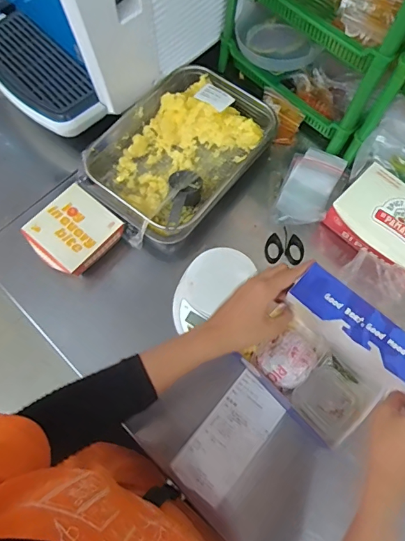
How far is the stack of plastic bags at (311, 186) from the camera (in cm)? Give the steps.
Edge pixels: (324, 151), (291, 224)
Physical span ≈ 13.3 cm
Span in the image = sqrt((324 - 291)^2 + (224 - 151)^2) = 80 px
Focal length ≈ 430 px
Distance = focal length * physical span / span in the image = 430 * 13.3 / 80 = 71.5 cm
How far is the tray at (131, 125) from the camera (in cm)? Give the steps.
Edge pixels: (237, 86), (120, 218)
Physical span ≈ 29.4 cm
Span in the image = sqrt((237 - 120)^2 + (218 - 86)^2) = 176 px
Distance = focal length * physical span / span in the image = 430 * 29.4 / 176 = 71.8 cm
